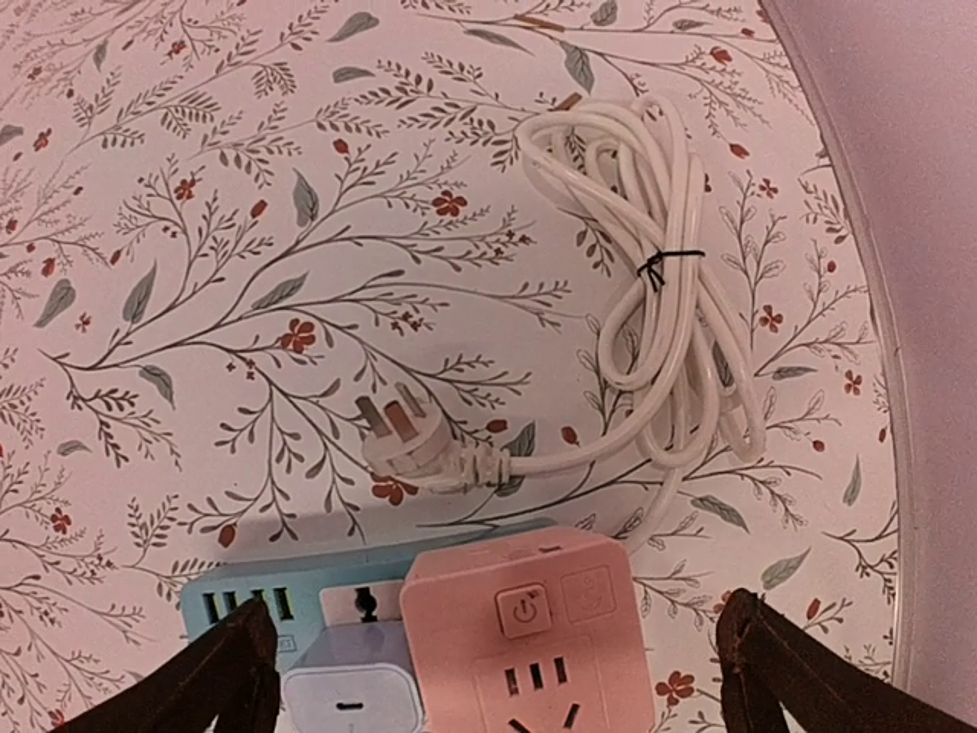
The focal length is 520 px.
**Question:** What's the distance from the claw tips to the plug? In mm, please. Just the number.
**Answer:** 99

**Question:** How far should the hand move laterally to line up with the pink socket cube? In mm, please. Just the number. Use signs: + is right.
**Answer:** 6

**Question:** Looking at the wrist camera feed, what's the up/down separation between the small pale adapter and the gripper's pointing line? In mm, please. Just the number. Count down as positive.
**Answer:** 51

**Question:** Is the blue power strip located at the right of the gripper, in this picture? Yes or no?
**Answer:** no

